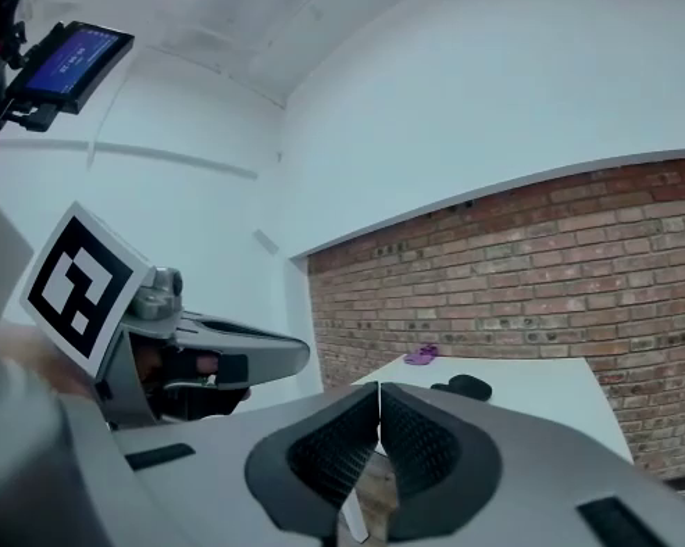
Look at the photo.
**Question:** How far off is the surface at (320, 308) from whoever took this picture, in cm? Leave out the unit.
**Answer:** 156.6

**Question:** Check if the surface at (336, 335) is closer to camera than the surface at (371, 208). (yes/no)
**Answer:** no

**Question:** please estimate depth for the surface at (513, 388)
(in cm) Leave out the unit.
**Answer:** 45.8

